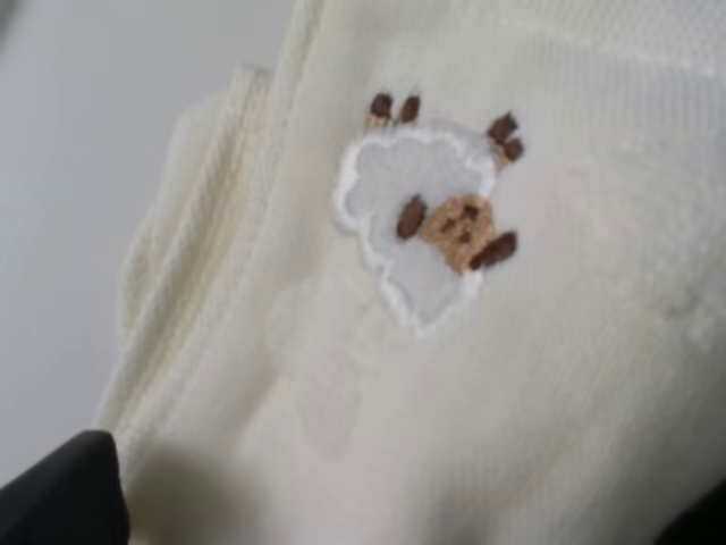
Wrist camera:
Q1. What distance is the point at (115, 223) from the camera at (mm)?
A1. 234

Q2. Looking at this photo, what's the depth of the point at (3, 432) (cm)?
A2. 23.9

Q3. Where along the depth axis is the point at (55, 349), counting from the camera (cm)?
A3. 23.7

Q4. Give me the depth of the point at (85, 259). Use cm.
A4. 23.6

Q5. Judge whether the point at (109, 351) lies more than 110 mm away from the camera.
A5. yes

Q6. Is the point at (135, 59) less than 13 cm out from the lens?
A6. no

